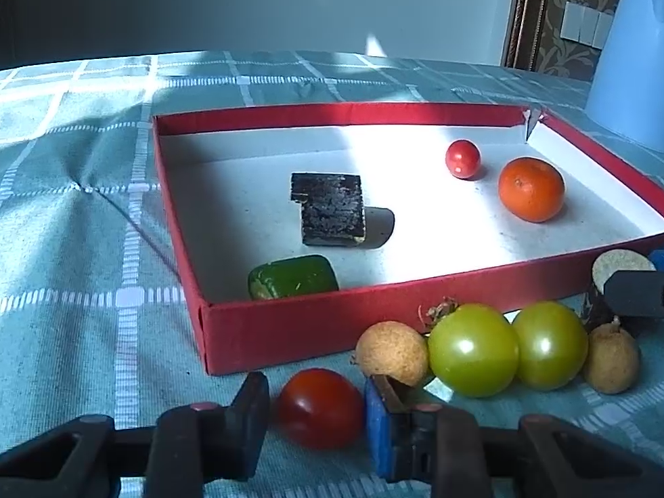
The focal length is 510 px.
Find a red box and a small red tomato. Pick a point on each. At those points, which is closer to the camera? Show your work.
Red box: pixel (222, 164), depth ≈ 31.5 cm
Small red tomato: pixel (319, 408), depth ≈ 14.5 cm
Depths: 14.5 < 31.5
Closer to the camera: small red tomato
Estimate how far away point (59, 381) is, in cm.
16.1
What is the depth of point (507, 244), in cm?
27.3
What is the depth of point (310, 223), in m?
0.230
